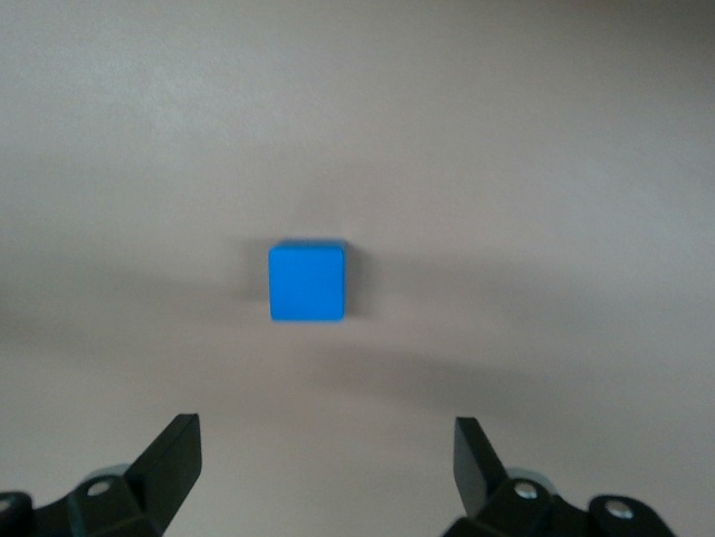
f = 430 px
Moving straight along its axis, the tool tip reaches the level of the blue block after 12 centimeters.
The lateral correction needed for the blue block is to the left.
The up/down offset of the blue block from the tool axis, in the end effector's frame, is 5 centimeters up.
